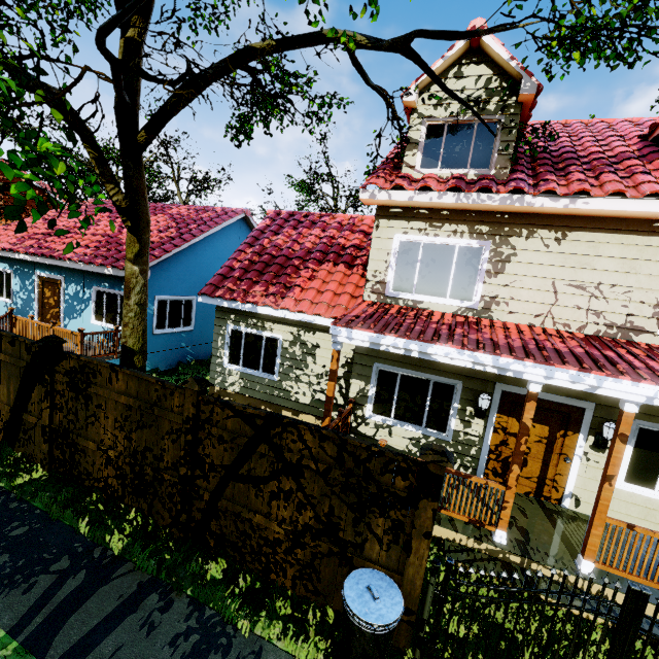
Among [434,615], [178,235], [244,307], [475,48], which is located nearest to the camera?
[434,615]

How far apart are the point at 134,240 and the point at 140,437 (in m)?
4.06

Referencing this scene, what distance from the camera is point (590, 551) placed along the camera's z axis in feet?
16.4

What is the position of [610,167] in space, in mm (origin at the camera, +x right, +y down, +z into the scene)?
(5385, -3113, 6324)

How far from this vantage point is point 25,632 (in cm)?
369

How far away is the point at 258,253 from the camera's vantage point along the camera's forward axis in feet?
36.0

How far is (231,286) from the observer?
998 centimetres

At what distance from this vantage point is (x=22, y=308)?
13922mm

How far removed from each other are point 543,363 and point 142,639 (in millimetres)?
6206

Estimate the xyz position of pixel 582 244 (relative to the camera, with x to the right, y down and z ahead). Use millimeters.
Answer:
(4783, -1607, 6234)

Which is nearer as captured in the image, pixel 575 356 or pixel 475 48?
pixel 575 356

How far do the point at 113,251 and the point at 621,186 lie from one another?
14.1 meters

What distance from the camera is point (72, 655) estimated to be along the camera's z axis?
11.6ft

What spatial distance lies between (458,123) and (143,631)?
31.8 ft

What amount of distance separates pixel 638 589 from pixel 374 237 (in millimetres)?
6707

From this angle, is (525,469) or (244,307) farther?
(244,307)

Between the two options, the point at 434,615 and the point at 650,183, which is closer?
the point at 434,615

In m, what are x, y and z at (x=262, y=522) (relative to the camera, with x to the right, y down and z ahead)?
(-0.93, 2.66, 4.54)

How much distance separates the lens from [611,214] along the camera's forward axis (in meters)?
5.91

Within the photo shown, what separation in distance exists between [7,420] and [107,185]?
5.13 meters

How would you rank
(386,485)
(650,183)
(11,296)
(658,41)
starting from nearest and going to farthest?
(386,485) → (658,41) → (650,183) → (11,296)

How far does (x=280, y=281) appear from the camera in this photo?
970cm

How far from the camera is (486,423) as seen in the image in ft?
23.2
